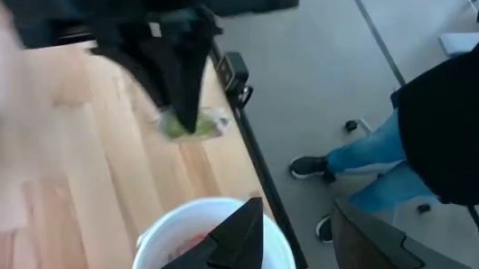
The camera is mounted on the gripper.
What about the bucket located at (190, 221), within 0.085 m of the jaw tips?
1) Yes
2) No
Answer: 2
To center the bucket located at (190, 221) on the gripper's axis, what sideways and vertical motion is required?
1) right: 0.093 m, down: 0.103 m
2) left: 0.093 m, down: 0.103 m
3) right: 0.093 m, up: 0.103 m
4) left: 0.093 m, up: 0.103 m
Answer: 2
